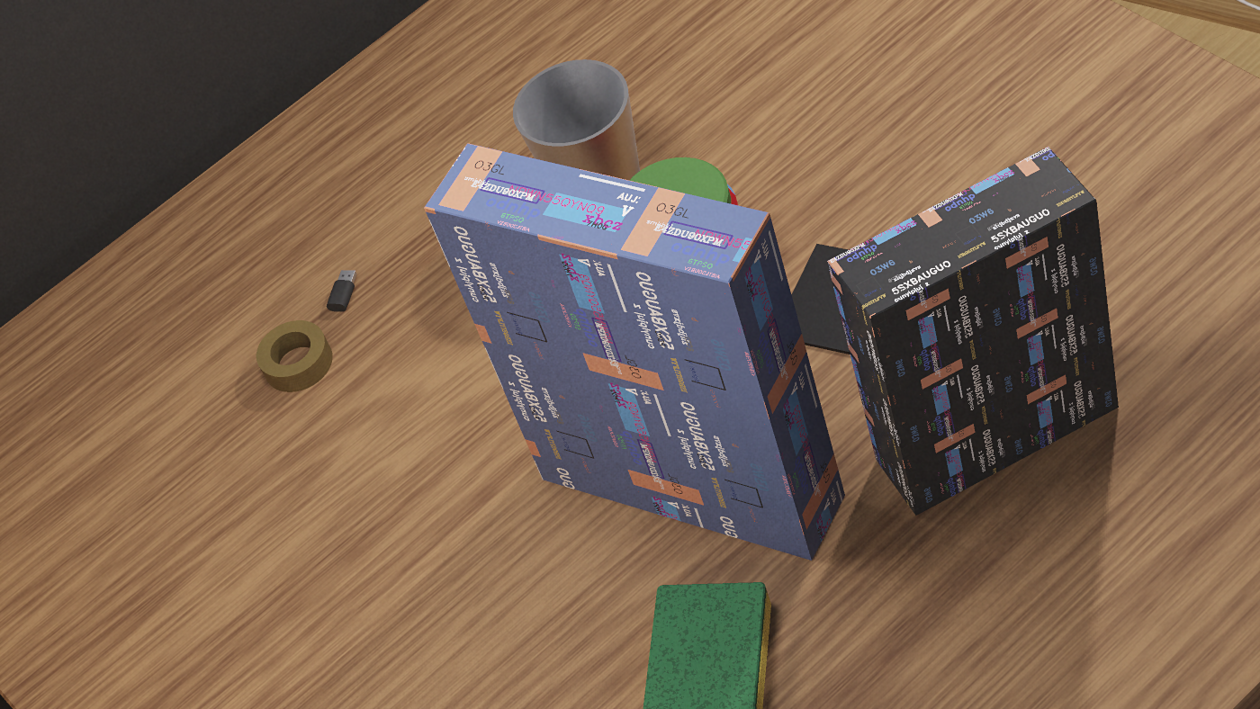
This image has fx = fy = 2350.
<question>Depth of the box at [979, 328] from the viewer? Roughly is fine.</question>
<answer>1.5 m</answer>
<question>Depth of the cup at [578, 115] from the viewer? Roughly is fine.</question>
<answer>1.8 m</answer>
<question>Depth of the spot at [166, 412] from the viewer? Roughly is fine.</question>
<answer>1.8 m</answer>
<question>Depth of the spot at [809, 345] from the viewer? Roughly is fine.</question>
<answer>1.7 m</answer>
